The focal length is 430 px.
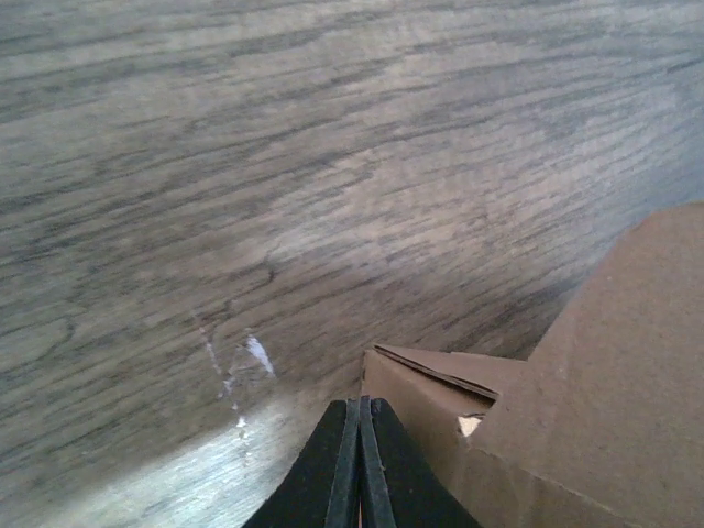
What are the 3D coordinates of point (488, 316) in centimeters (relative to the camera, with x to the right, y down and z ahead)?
(4.4, 1.6, 14.2)

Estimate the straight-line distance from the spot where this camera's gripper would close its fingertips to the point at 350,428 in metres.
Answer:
0.02

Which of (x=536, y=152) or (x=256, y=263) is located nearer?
(x=256, y=263)

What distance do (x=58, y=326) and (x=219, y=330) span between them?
33mm

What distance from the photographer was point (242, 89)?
0.334 feet

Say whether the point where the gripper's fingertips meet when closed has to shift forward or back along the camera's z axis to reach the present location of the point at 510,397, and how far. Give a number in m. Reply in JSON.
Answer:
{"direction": "back", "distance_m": 0.025}

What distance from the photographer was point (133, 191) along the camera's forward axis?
9.4 centimetres

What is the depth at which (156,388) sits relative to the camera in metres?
0.10

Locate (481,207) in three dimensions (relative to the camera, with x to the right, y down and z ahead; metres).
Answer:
(0.039, -0.019, 0.136)

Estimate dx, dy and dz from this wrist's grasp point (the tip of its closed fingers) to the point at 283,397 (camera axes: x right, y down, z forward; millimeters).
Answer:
(-20, 0, 19)

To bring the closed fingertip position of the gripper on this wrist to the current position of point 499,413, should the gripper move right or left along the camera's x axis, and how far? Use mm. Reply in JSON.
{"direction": "right", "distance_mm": 23}

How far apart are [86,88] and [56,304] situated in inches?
1.79

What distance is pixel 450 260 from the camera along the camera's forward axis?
13.3 cm

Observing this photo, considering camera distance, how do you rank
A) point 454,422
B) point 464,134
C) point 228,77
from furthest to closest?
1. point 464,134
2. point 228,77
3. point 454,422

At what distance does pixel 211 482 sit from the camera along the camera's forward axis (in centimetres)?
10.8

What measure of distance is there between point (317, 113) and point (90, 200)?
0.06 metres

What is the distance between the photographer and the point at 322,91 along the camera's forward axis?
0.11 metres

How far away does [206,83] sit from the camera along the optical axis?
0.10 metres

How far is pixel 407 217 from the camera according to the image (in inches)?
4.92

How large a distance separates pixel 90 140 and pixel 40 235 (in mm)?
22

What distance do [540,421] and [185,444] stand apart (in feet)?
0.27

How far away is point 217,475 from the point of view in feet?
0.35

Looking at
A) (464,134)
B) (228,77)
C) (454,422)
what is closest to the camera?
(454,422)

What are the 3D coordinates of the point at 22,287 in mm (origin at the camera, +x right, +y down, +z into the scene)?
(-68, 4, 87)

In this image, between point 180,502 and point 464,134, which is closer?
point 180,502

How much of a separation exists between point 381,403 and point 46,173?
83 mm
